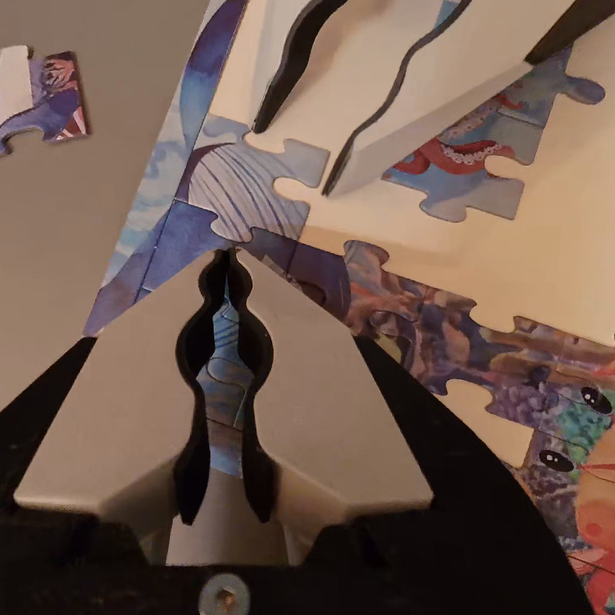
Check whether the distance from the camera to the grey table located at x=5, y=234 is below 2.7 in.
nope
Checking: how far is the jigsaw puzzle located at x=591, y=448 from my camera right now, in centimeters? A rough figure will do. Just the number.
16
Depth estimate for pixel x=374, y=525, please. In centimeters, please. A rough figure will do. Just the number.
7
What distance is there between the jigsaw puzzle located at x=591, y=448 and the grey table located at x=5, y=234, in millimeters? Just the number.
214
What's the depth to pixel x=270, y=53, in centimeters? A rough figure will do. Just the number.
13
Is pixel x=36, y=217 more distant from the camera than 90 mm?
yep
